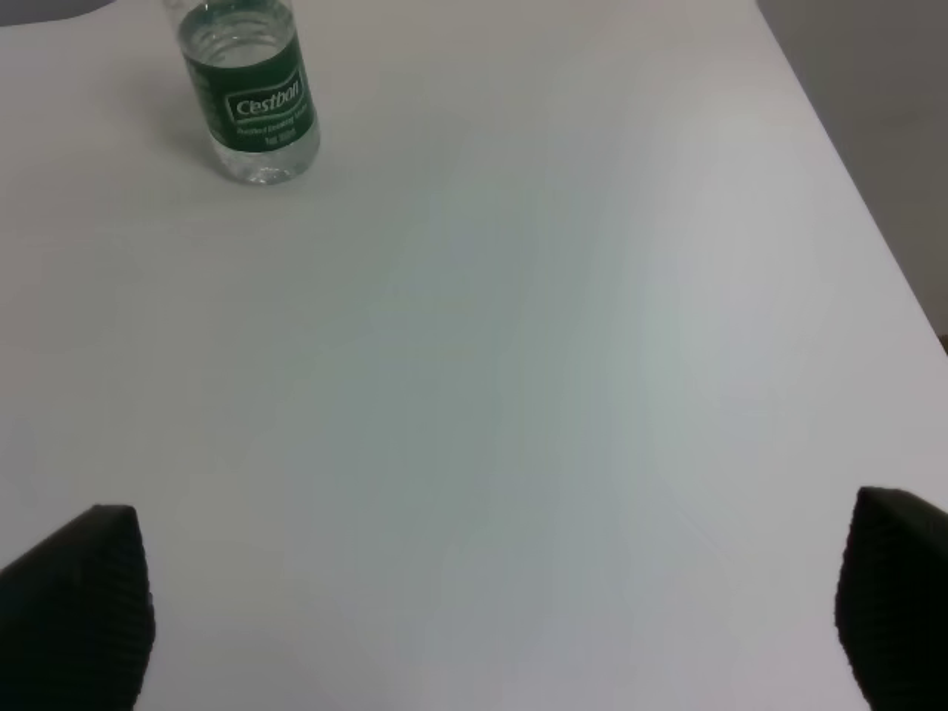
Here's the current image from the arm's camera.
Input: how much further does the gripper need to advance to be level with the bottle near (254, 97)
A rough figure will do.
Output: Around 36 cm forward.
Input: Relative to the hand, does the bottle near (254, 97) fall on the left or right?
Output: Easy: left.
